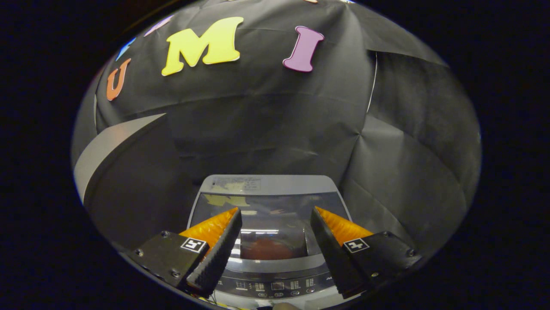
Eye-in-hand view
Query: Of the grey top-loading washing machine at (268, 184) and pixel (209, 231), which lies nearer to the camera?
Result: pixel (209, 231)
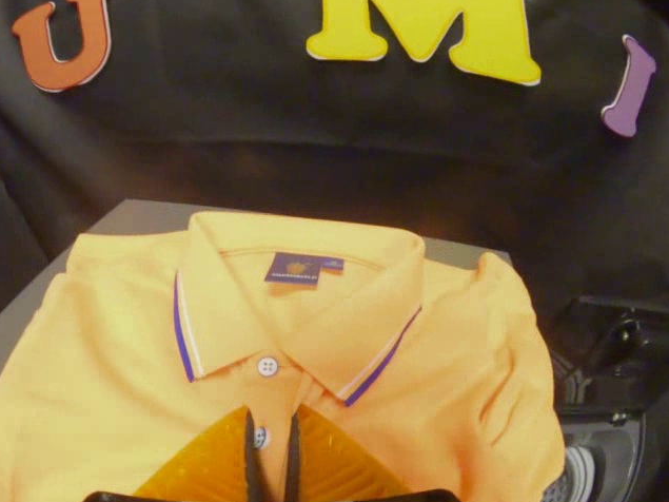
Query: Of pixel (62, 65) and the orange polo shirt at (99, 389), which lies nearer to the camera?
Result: the orange polo shirt at (99, 389)
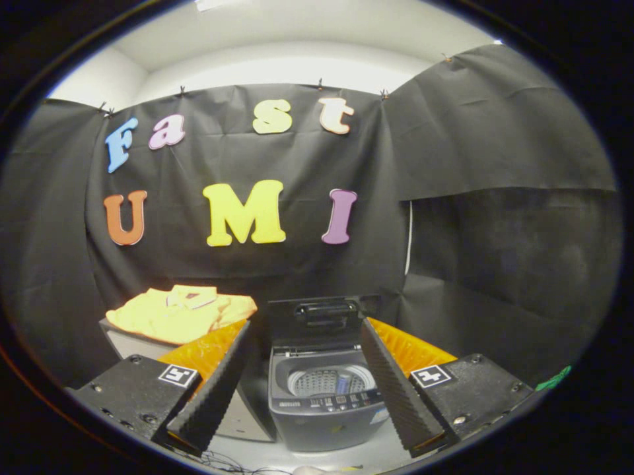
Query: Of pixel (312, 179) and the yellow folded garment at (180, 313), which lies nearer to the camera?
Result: the yellow folded garment at (180, 313)
